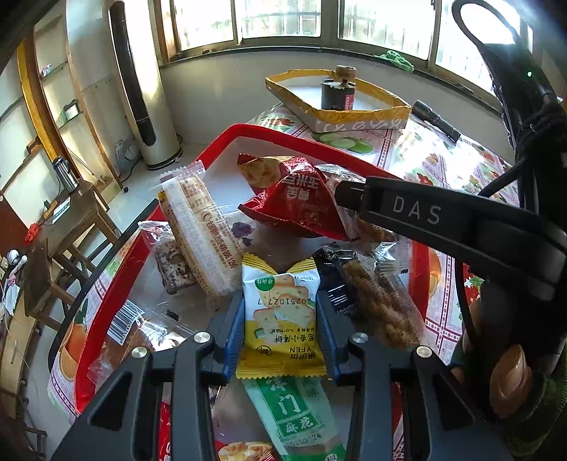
How much distance separates the camera from point (x=318, y=115)?
[A] 0.13 metres
[B] 0.25 metres
[C] 0.03 metres
[D] 0.07 metres
=> B
How much distance separates the camera from point (x=363, y=359)?
[A] 0.07 metres
[B] 0.13 metres
[C] 0.26 metres
=> A
How much distance separates the camera from point (x=299, y=220)?
[A] 0.28 metres
[B] 0.60 metres
[C] 1.27 metres
[D] 0.13 metres
=> D
How much distance separates the camera from point (x=317, y=266)?
[A] 0.28 metres
[B] 0.13 metres
[C] 0.58 metres
=> B
